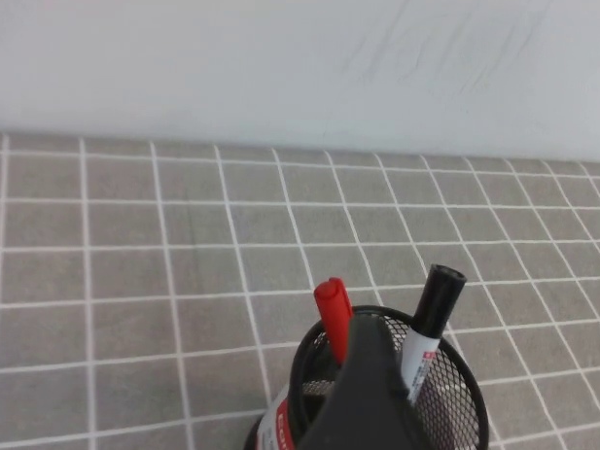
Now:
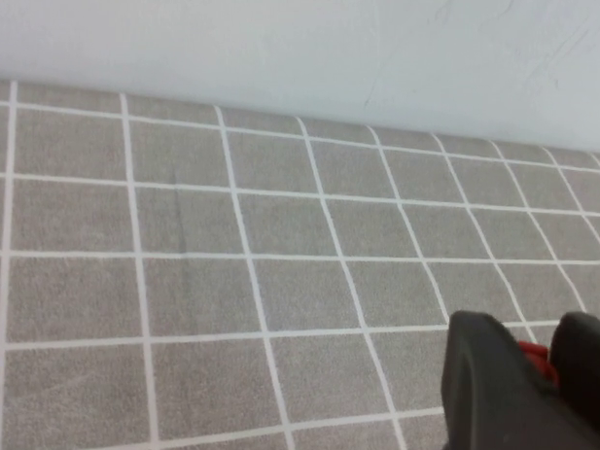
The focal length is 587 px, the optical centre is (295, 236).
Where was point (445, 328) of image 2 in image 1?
[370, 288]
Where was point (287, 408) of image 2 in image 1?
[259, 336]
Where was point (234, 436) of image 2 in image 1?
[226, 351]
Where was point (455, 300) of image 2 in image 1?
[379, 271]
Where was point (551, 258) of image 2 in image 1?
[458, 240]
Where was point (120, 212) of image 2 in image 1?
[153, 221]
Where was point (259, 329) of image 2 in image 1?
[242, 291]
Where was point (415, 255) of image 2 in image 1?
[354, 241]
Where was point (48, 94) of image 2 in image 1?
[103, 146]
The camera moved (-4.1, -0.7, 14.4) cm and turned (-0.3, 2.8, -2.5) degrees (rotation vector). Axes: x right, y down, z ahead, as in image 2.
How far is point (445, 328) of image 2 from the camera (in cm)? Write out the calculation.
In image 1: (370, 288)
Lens distortion: small
With the camera's turn undone = (370, 288) rotated by (0.3, -2.8, 2.5) degrees = (339, 287)
Shift in x = 339 - 445 = -106 px
Pixels from centre = 339 - 295 = 44 px
Depth = (focal length * move right - pixels from centre * move ahead) / shift = (587 * (-4.1) - 44 * 14.4) / (-106) = (-2406.7 - 633.6) / (-106) = -3040.3 / (-106) = 28.7 cm
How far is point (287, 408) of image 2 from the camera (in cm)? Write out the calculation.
In image 1: (259, 336)
Lens distortion: small
With the camera's turn undone = (259, 336) rotated by (0.3, -2.8, 2.5) degrees = (226, 331)
Shift in y = 331 - 408 = -77 px
Pixels from centre = 331 - 236 = 95 px
Depth = (focal length * move down - pixels from centre * move ahead) / shift = (587 * (-0.7) - 95 * 14.4) / (-77) = (-410.9 - 1368) / (-77) = -1778.9 / (-77) = 23.1 cm
